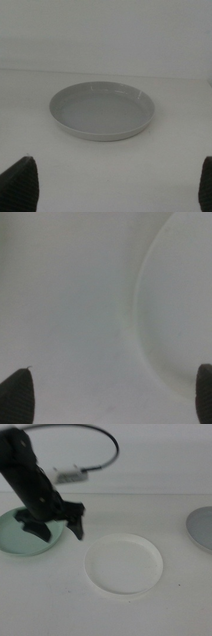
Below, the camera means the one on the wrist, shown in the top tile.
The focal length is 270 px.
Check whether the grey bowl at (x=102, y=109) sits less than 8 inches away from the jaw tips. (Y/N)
N
